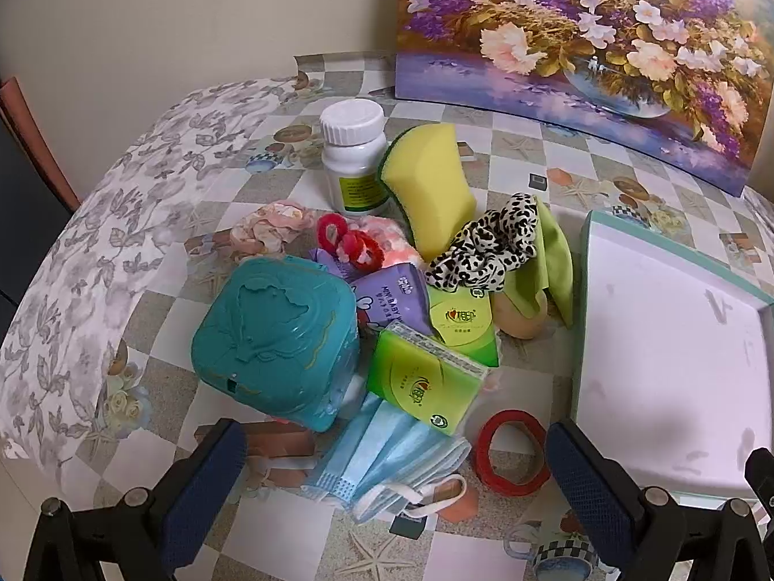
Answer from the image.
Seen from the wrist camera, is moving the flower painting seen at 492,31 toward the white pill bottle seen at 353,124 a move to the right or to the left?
Left.
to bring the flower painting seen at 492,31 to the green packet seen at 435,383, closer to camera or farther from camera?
Closer.
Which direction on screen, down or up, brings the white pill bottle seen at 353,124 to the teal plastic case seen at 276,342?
Down.
